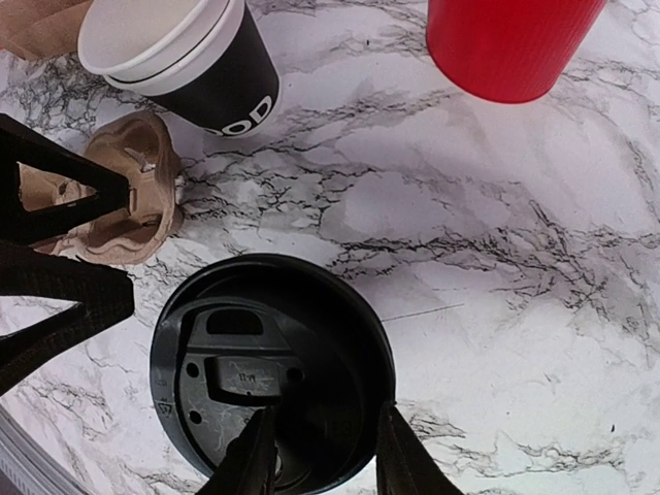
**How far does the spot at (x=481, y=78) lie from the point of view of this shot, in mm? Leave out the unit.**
195

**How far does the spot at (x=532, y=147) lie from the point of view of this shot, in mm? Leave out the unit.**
203

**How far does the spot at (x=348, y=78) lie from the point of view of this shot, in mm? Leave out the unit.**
234

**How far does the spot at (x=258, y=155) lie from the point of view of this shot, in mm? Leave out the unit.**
241

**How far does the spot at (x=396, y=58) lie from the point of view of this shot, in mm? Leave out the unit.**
228

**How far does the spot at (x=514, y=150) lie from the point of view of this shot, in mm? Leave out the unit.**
206

